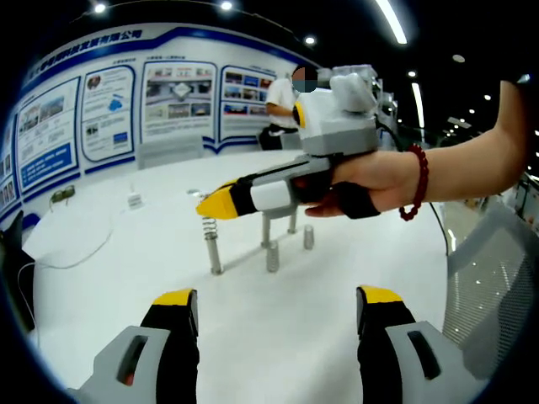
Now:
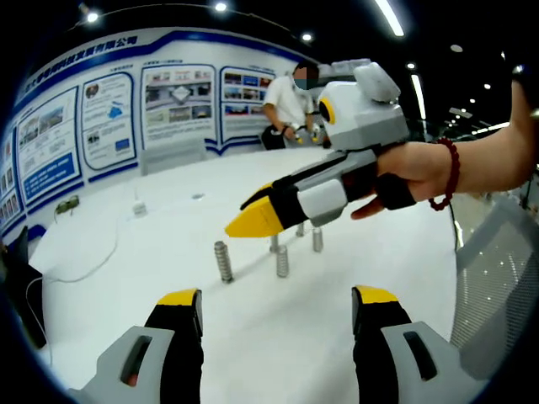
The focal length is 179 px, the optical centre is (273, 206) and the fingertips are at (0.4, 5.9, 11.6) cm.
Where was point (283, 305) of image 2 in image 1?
[273, 299]
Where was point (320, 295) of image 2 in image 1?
[310, 290]
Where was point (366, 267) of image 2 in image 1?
[357, 266]
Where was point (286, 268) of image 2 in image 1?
[276, 263]
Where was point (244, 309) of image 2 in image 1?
[233, 301]
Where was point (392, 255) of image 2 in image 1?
[384, 256]
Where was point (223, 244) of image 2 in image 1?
[213, 235]
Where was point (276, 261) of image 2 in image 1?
[267, 256]
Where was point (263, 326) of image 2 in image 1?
[254, 320]
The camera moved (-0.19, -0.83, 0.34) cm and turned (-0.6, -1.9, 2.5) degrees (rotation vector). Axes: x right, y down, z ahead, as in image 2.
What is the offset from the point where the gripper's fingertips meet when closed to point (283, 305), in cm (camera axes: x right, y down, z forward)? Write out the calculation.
In image 1: (273, 299)
Lens distortion: too large to triangulate
Estimated depth ≈ 17.6 cm
Right of the camera ≈ 1.1 cm
Down from the camera ≈ 10.9 cm
From the fingertips = (right, down, depth) − fingertips = (1.1, 10.9, 17.6) − (0.4, 5.9, 11.6) = (0.7, 5.0, 6.0) cm
Between the fingers? no
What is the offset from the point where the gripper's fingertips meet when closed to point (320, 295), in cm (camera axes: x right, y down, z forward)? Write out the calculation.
In image 1: (310, 290)
Lens distortion: too large to triangulate
Estimated depth ≈ 18.5 cm
Right of the camera ≈ 5.5 cm
Down from the camera ≈ 10.3 cm
From the fingertips = (right, down, depth) − fingertips = (5.5, 10.3, 18.5) − (0.4, 5.9, 11.6) = (5.1, 4.4, 6.9) cm
Between the fingers? no
